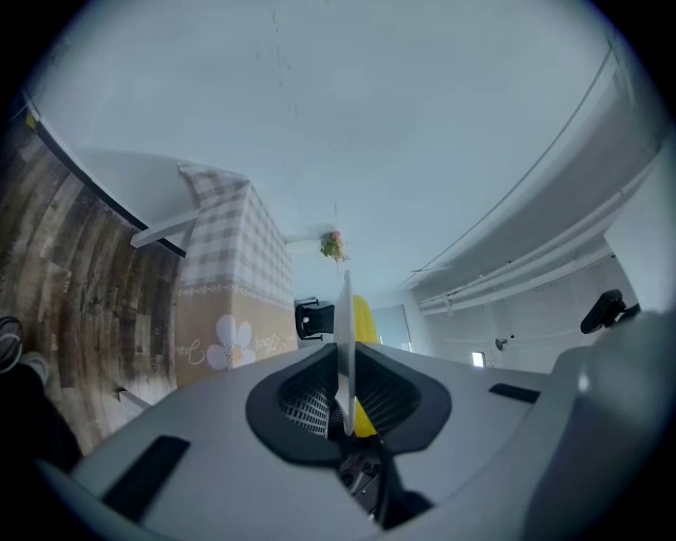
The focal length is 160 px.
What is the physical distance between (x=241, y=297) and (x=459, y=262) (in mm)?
2488

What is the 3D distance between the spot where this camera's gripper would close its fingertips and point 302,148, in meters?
0.558

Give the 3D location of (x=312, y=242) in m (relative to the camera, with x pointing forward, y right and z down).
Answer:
(0.909, -0.177, -0.142)

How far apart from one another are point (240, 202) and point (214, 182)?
0.143 meters

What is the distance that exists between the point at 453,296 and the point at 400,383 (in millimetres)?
2593

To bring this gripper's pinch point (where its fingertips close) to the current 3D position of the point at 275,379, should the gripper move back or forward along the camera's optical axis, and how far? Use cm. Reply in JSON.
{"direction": "back", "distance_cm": 4.8}

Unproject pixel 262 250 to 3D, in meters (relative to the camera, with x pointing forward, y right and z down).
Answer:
(0.566, -0.304, -0.061)

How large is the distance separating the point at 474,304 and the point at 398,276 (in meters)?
1.110

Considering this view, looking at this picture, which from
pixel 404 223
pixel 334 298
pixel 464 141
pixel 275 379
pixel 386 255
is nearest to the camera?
pixel 275 379

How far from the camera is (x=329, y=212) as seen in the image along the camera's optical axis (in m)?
0.752

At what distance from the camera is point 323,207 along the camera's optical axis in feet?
2.334

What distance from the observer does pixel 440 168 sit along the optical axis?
55.4 centimetres

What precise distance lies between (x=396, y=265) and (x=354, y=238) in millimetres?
836

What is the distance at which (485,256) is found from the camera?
6.190ft

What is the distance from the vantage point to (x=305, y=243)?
0.906m

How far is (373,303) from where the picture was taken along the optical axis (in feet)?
10.200

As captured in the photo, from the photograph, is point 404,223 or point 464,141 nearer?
point 464,141

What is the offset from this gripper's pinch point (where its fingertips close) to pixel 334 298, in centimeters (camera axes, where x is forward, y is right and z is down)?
(275.5, -15.8, 52.5)

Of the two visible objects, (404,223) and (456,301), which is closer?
(404,223)

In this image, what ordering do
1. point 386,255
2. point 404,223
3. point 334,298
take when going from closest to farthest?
point 404,223, point 386,255, point 334,298

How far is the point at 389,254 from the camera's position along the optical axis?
133.3cm

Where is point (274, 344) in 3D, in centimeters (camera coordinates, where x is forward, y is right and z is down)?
(53.7, -25.7, 29.4)

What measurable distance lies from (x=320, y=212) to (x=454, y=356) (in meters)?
3.640

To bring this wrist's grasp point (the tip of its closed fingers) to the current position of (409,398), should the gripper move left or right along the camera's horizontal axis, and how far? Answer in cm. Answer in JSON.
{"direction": "right", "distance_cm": 2.2}

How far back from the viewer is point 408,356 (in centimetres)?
8.2

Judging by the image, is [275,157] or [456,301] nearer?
[275,157]

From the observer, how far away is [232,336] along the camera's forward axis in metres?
0.313
